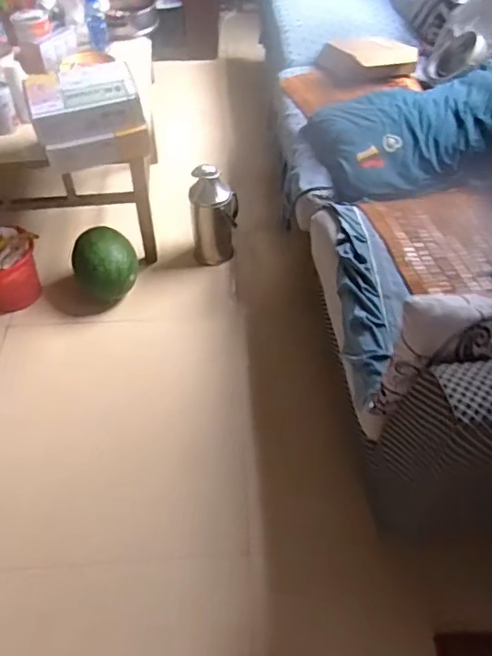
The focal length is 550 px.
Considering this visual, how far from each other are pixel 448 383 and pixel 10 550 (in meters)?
1.30

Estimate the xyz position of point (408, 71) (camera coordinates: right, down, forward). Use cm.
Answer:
(61.3, -96.9, 199.4)

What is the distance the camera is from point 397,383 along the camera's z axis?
105.8 centimetres

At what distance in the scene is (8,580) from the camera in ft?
5.04

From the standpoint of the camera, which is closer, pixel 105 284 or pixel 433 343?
pixel 433 343

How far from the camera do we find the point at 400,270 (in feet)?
4.48

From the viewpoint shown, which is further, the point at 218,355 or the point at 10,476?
the point at 218,355

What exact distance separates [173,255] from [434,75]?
1.22m

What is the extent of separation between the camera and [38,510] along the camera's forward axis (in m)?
1.61

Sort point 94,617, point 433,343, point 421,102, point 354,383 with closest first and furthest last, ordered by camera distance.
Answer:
point 433,343
point 354,383
point 94,617
point 421,102

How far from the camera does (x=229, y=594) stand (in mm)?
1492

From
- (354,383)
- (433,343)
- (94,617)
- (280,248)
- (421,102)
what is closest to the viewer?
(433,343)

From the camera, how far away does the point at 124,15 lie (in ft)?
7.23

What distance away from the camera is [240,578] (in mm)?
1496

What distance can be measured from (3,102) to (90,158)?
1.092 ft

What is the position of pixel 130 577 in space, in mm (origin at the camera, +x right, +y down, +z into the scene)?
(-319, 692, 1570)

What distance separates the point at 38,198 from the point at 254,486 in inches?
49.56

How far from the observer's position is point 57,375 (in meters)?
1.84

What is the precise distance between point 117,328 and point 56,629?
3.099 feet

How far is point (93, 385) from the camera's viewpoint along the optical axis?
1.83 metres

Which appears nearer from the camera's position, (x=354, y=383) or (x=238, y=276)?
(x=354, y=383)

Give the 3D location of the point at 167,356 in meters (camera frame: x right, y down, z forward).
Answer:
(-0.274, 0.097, 1.929)

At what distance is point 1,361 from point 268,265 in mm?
966
